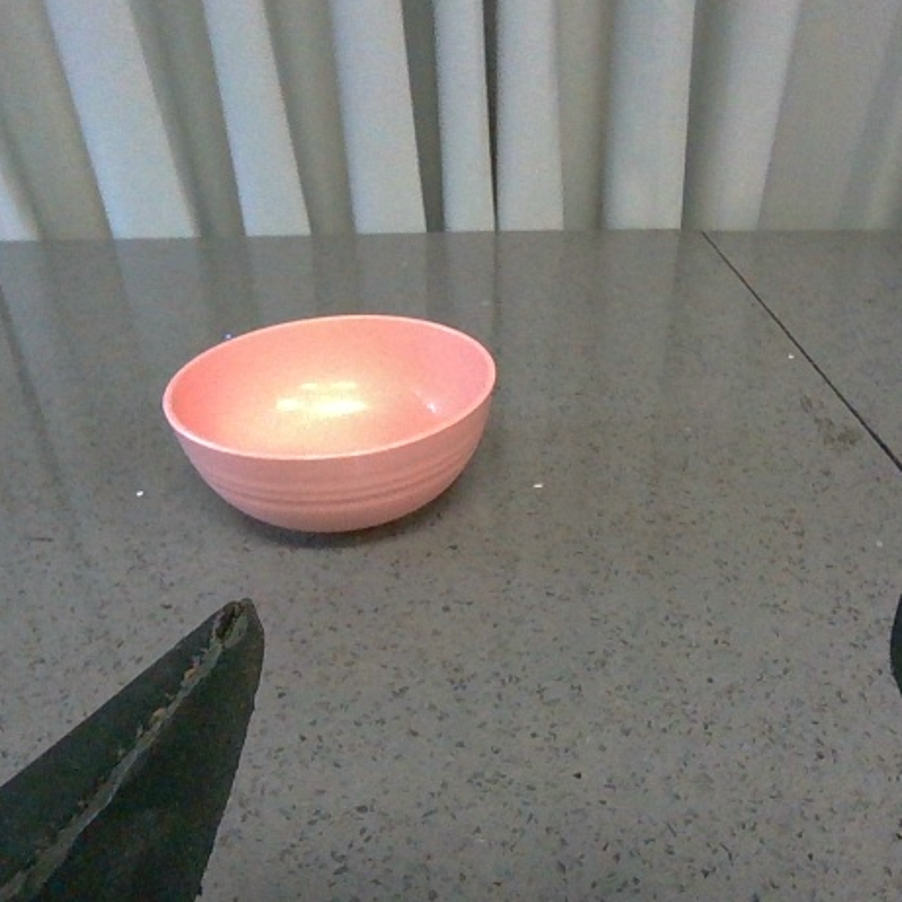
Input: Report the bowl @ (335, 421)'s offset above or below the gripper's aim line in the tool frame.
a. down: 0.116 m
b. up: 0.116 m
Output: a
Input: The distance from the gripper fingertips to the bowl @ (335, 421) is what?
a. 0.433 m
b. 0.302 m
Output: b
